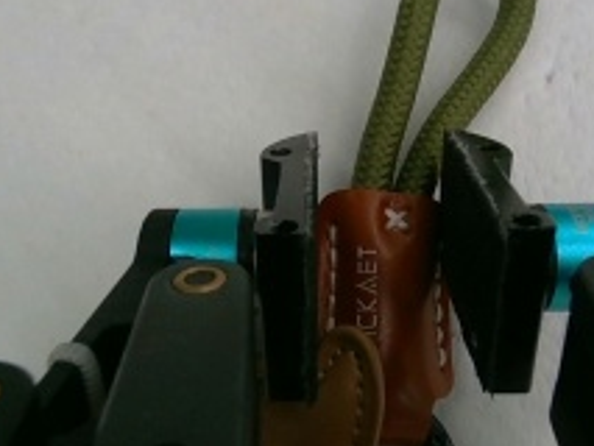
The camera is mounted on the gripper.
**Question:** The point at column 15, row 268 further away than the point at column 433, row 388?
**Answer:** Yes

**Question:** For the log: distance between the point at column 592, row 196 and the point at column 433, row 388? Roughly is fine. Reply in plain English.
**Answer:** In the real scene, the point at column 592, row 196 and the point at column 433, row 388 are separated by 2 inches, point to point.

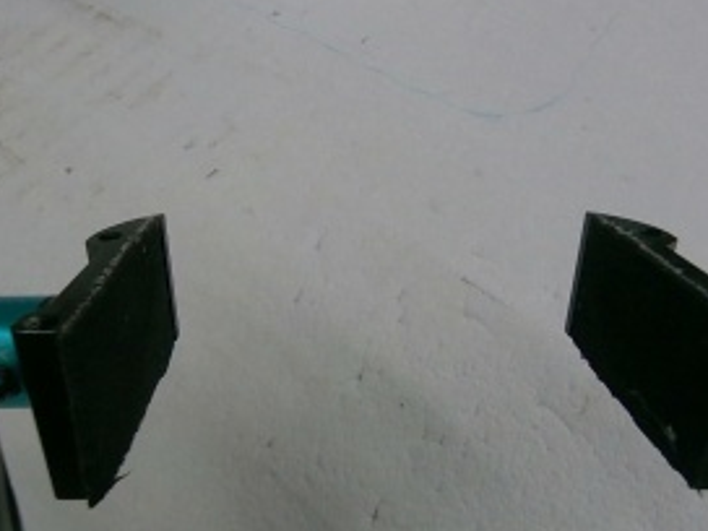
**Question:** The point at column 433, row 394 further away than the point at column 462, row 100?
**Answer:** No

**Question:** For the log: distance between the point at column 16, row 378 and the point at column 219, row 149? Roughly is fine. Reply in plain English.
**Answer:** In the real scene, the point at column 16, row 378 and the point at column 219, row 149 are separated by 5 inches, point to point.

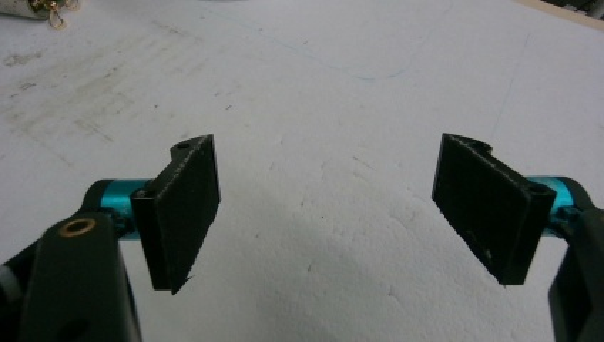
**Question:** The point at column 512, row 52 further away than the point at column 51, row 124?
**Answer:** Yes

**Question:** For the log: distance between the point at column 269, row 127 and the point at column 569, row 54? Roughly is fine. Reply in plain English.
**Answer:** In the real scene, the point at column 269, row 127 and the point at column 569, row 54 are separated by 10 inches, point to point.

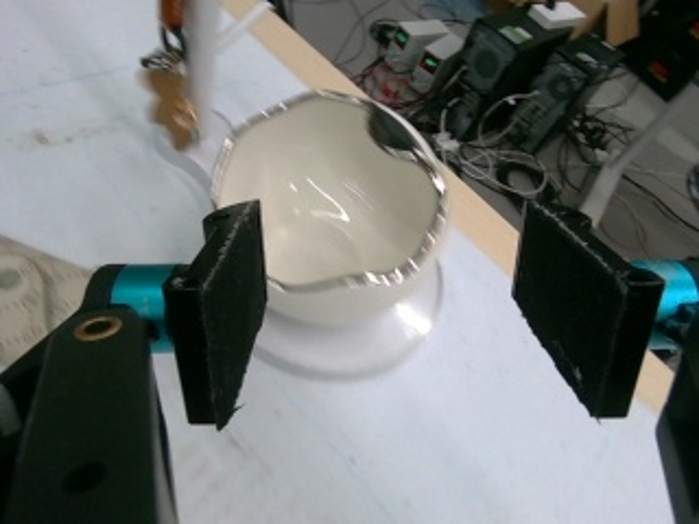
**Question:** The point at column 527, row 422 further away than the point at column 649, row 53?
**Answer:** No

**Question:** For the log: distance between the point at column 60, row 293 and the point at column 649, row 53? Roughly is fine. Reply in plain English.
**Answer:** In the real scene, the point at column 60, row 293 and the point at column 649, row 53 are separated by 111 inches, point to point.

